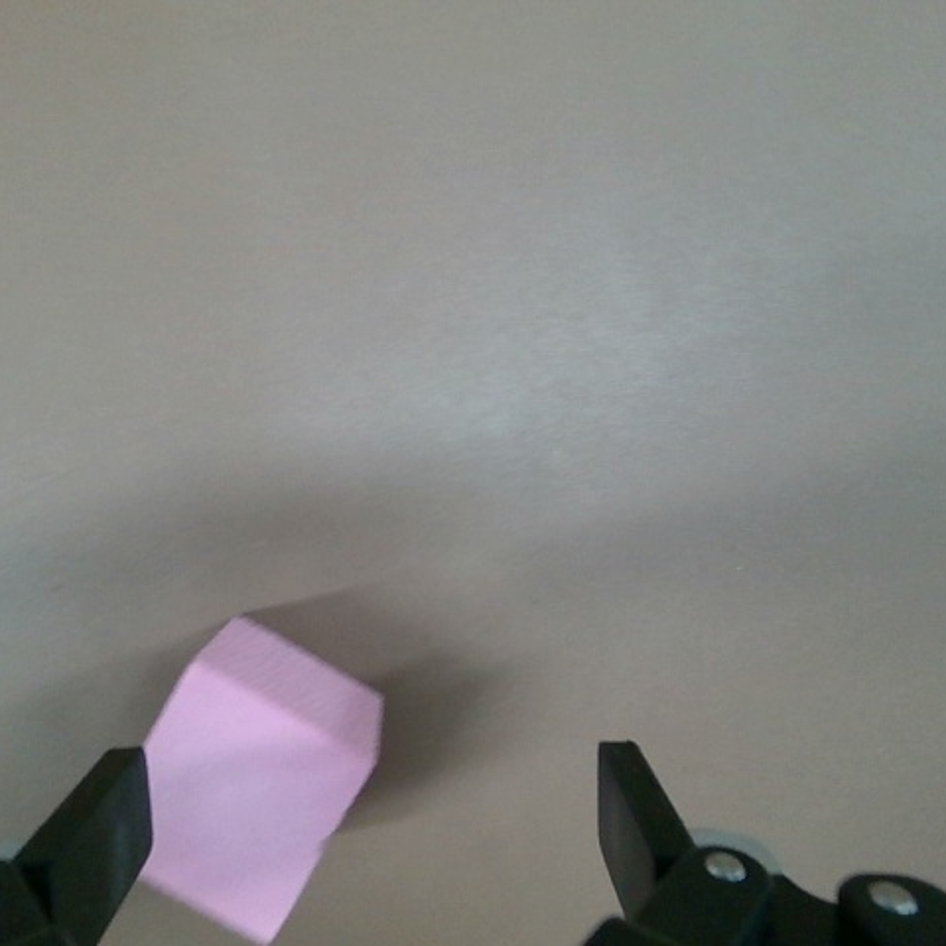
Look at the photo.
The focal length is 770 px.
Q1. After going 0.96 inches forward, am I still short of the light pink block at pixel [261, 743]? (Y/N)
A1. Y

Q2. right of the claw: the light pink block at pixel [261, 743]? (Y/N)
A2. N

